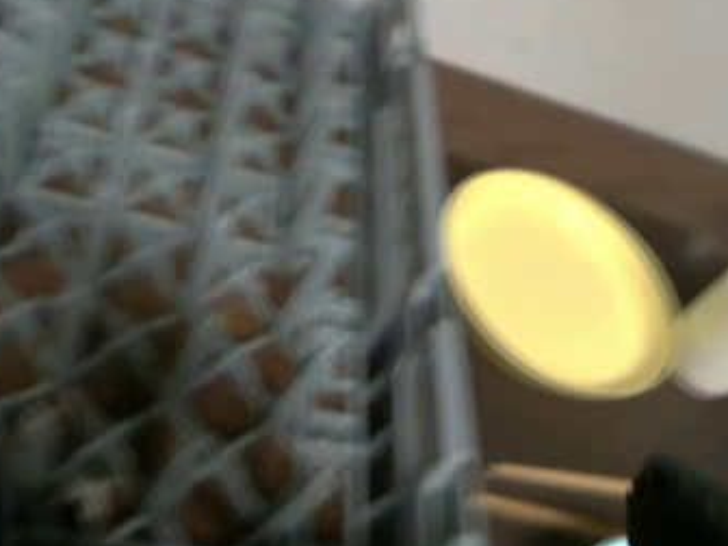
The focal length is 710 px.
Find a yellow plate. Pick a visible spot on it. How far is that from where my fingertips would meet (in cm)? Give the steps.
Where the fingertips would meet: pixel (312, 486), depth: about 9.5 cm
Yellow plate: pixel (562, 289), depth: about 50.6 cm
Forward = object depth - fingertip depth = 50.6 - 9.5 = 41.1 cm
Right of the fingertips: about 17.5 cm
Down from the fingertips: about 0.4 cm
Straight-line distance = sqrt(forward^2 + right^2 + down^2) = sqrt(41.1^2 + 17.5^2 + 0.4^2) = 44.7 cm
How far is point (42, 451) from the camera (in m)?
0.311
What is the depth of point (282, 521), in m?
0.328
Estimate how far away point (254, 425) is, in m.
0.354
